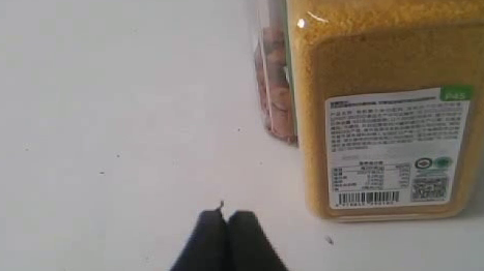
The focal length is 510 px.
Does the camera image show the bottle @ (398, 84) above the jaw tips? Yes.
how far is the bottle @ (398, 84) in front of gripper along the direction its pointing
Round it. 4 inches in the pointing direction.
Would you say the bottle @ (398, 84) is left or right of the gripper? Right for the bottle @ (398, 84).
